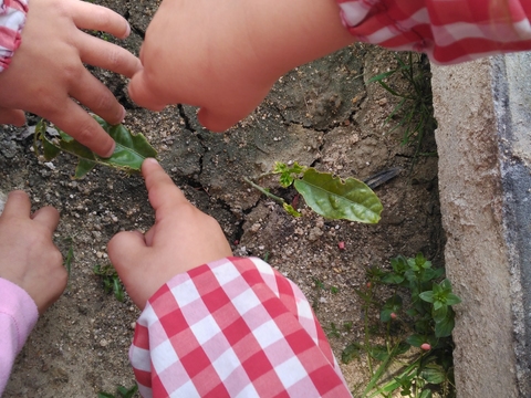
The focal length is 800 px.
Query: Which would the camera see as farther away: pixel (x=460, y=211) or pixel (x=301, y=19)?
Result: pixel (x=460, y=211)
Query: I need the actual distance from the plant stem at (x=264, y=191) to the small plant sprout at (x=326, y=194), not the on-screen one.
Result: 5.5 centimetres
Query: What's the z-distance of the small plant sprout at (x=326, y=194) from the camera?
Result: 68.2 centimetres
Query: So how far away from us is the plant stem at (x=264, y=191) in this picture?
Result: 69.7 centimetres
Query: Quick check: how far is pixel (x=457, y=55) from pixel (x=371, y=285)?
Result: 26.0 centimetres
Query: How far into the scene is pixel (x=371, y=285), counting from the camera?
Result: 70.2 centimetres
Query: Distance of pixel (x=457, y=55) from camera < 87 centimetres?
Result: yep
